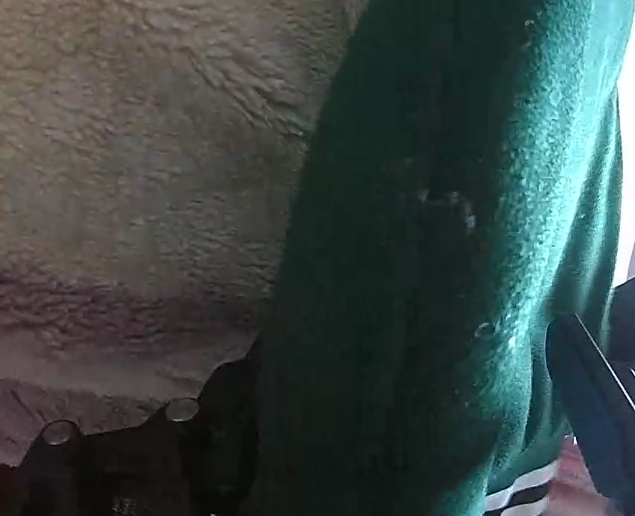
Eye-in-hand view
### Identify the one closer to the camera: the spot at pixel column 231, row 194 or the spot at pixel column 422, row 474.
spot at pixel column 422, row 474

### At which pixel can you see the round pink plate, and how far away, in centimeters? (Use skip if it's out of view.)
skip

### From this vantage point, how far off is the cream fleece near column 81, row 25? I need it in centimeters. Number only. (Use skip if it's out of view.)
9.0

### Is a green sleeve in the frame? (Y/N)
Y

